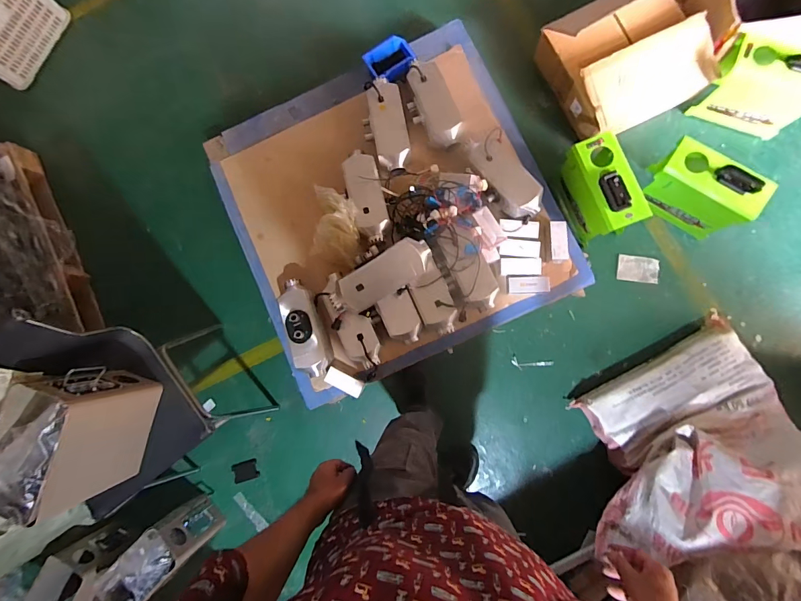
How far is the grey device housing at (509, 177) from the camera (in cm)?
130.1
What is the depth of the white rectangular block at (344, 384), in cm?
128.4
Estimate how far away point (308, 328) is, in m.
1.234
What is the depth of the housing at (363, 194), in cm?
130.7
